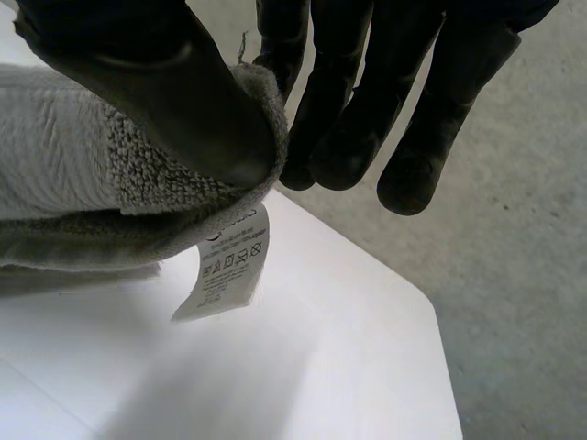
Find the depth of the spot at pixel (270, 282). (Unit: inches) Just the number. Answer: 17.3
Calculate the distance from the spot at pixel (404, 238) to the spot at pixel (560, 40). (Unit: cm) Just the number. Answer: 38.6
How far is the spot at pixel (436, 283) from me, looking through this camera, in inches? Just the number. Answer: 26.9
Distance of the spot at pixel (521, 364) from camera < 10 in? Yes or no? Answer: no
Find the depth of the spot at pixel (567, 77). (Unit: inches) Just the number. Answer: 21.5
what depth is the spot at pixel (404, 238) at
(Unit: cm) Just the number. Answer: 67.5
